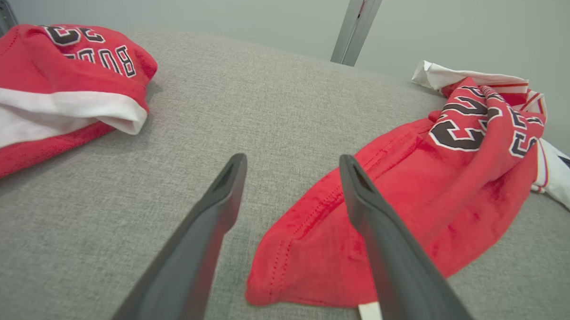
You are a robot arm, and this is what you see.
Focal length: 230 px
Question: Give the depth of the surface at [270, 193] relative to the camera. Reply in plain English.
Answer: Roughly 0.16 m.

Question: Guess how far the surface at [199, 230] is from the lens. Reply in plain English.
Answer: I'd estimate 0.07 m.

Question: depth from camera for the surface at [419, 158]
Reply in plain English.
Answer: The camera is 0.19 m from the surface at [419, 158].

Question: Give the depth of the surface at [504, 182] relative to the camera. Reply in plain English.
Answer: Roughly 0.19 m from the viewpoint.

Question: Estimate the camera's range to the surface at [88, 39]. Reply in plain English.
Answer: The camera is 0.15 m from the surface at [88, 39].

